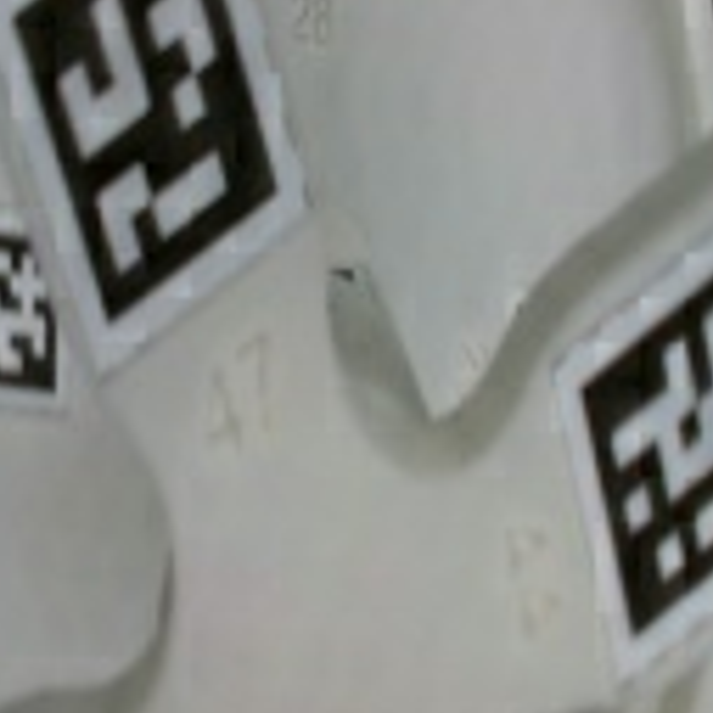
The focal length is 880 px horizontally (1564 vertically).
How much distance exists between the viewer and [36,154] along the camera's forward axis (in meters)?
0.092

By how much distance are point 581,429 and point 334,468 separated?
29 mm

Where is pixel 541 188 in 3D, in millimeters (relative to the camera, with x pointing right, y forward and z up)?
(44, 208, 22)

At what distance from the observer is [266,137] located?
9.4 cm

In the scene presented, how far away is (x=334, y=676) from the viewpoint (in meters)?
0.103

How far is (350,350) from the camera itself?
0.113 meters

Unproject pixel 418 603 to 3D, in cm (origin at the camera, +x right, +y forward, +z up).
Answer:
(0.7, 10.3, -1.6)

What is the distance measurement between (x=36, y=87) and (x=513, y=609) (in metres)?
0.061

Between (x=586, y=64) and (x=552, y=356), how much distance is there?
0.381 ft

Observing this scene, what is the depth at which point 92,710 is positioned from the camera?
4.17 inches

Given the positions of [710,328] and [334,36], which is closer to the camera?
[710,328]

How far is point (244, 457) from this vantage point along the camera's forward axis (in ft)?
0.323

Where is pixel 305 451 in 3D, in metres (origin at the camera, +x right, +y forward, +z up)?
(-0.006, 0.099, -0.006)

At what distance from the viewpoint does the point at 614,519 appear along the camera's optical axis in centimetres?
10.3

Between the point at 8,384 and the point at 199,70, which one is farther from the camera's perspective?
the point at 8,384

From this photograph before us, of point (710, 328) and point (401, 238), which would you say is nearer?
point (710, 328)

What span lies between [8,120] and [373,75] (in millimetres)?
118

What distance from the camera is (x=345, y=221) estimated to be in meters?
0.202

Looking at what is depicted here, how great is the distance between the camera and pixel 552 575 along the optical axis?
104 mm

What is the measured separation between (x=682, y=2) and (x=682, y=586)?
0.375ft
